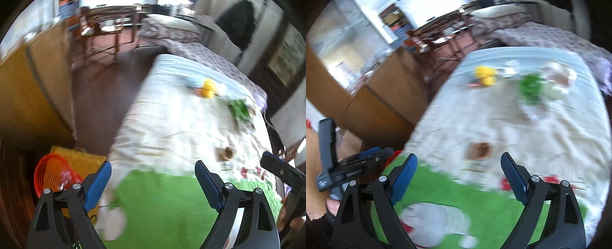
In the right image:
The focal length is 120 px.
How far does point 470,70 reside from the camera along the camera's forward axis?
0.36 metres

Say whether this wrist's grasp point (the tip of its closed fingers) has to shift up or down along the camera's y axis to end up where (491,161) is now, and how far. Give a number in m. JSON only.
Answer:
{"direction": "down", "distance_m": 0.027}

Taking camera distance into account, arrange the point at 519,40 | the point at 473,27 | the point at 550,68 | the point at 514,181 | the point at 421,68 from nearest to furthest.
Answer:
the point at 514,181 < the point at 550,68 < the point at 519,40 < the point at 473,27 < the point at 421,68

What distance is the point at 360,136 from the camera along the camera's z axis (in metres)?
0.69

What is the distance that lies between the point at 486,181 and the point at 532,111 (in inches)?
6.06

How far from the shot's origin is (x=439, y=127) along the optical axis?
275 mm

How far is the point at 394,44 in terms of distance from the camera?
1952mm

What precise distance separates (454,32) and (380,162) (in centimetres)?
353.8

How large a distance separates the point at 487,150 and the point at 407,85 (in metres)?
0.99

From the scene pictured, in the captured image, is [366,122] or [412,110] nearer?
[366,122]

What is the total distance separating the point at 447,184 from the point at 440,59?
187.5 cm

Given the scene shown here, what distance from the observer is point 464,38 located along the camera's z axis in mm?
2159

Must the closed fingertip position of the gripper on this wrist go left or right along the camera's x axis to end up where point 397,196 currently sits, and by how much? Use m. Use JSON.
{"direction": "left", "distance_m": 0.045}

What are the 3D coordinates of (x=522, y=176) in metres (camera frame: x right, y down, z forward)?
(0.046, 0.040, 0.071)

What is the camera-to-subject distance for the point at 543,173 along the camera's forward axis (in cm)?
13.3

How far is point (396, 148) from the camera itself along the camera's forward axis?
2.972 ft

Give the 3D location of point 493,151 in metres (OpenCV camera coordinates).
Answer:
(0.058, 0.049, 0.191)

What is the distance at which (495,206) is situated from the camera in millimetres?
131

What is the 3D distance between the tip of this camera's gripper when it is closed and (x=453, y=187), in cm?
8.1

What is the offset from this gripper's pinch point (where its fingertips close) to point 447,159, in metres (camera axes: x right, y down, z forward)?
(-0.024, 0.032, 0.080)

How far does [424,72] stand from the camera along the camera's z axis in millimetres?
1678

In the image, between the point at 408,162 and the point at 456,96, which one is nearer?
the point at 408,162

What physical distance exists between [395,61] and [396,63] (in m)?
0.03

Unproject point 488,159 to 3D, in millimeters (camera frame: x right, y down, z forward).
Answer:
(49, 61, 187)

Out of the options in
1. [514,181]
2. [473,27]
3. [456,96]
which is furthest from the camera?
[473,27]

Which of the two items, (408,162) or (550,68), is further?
(550,68)

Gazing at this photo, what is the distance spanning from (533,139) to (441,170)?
0.555 feet
